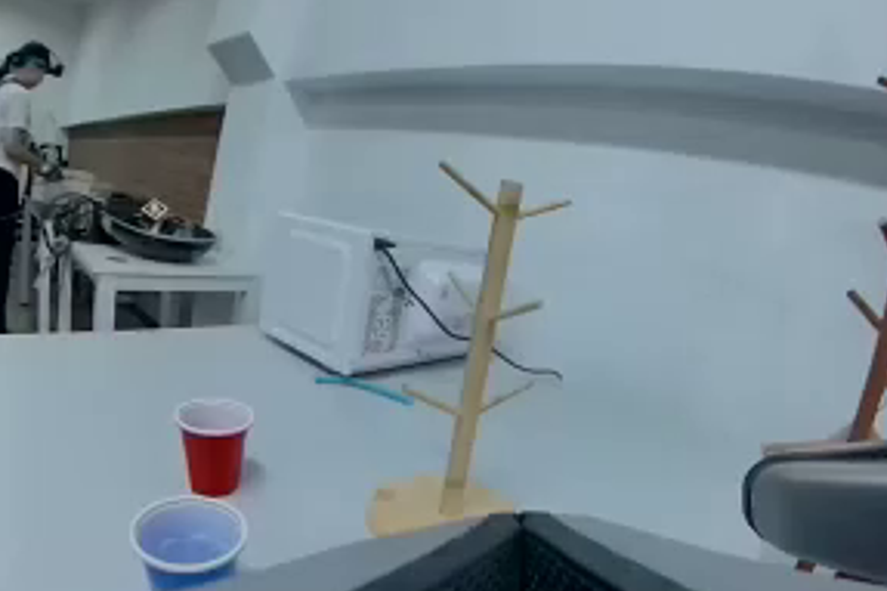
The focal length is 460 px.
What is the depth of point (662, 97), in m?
1.084
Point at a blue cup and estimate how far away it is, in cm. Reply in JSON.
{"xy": [186, 539], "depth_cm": 25.4}
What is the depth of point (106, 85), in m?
3.276
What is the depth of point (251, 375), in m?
0.685
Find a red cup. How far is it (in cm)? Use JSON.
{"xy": [208, 465], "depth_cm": 36.9}
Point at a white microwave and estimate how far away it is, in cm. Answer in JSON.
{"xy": [360, 298], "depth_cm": 73.5}
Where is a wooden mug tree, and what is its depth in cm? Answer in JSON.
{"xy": [421, 502], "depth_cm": 44.6}
